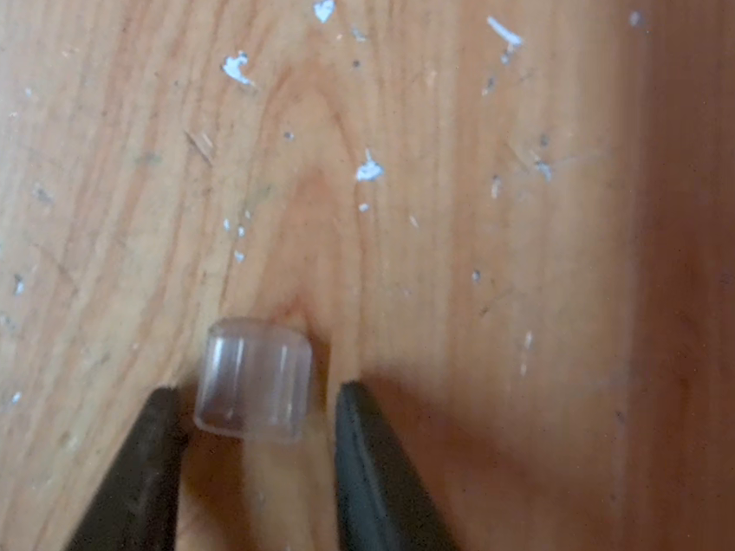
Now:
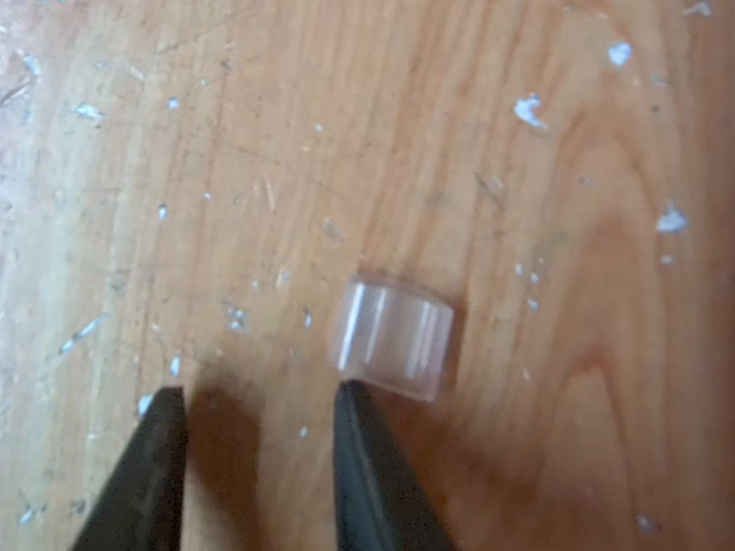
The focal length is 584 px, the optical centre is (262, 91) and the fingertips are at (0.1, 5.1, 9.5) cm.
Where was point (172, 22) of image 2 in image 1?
out of view
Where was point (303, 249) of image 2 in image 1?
[14, 216]
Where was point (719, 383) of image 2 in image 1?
[407, 318]
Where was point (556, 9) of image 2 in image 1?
out of view
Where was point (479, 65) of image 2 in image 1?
[190, 24]
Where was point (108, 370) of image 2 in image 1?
out of view
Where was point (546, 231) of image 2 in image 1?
[253, 186]
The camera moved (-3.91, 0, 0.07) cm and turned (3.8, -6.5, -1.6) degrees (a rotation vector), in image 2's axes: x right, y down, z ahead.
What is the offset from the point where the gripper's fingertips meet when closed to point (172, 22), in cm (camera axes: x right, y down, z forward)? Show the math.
In image 1: out of view, so can't triangulate
Depth by eye ≈ 10.9 cm
Right of the camera = (x - centre x) · depth / focal length = (172 - 262) · 10.9 / 584 = -1.7 cm
Down from the camera = (y - centre y) · depth / focal length = (22 - 91) · 10.9 / 584 = -1.3 cm
Offset = (right, down, depth) - fingertips = (-1.7, -1.3, 10.9) - (0.1, 5.1, 9.5) = (-1.8, -6.4, 1.4) cm
Between the fingers? no
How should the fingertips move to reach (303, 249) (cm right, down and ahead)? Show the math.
In image 1: (14, 216)
Lens distortion: small
Without the rotation = (14, 216) rotated by (-3.8, 6.5, 1.6) degrees = (82, 245)
Shift in x = 82 - 303 = -221 px
Pixels from centre = 82 - 262 = -180 px
Depth = (focal length · move right - pixels from centre · move ahead) / shift = (584 · (-3.91) - (-180) · 0.07) / (-221) = (-2283.44 - (-12.6)) / (-221) = -2270.84 / (-221) = 10.3 cm
Right of the camera ≈ 0.7 cm
Down from the camera ≈ 2.6 cm
Offset = (right, down, depth) - fingertips = (0.7, 2.6, 10.3) - (0.1, 5.1, 9.5) = (0.6, -2.5, 0.8) cm
Between the fingers? no
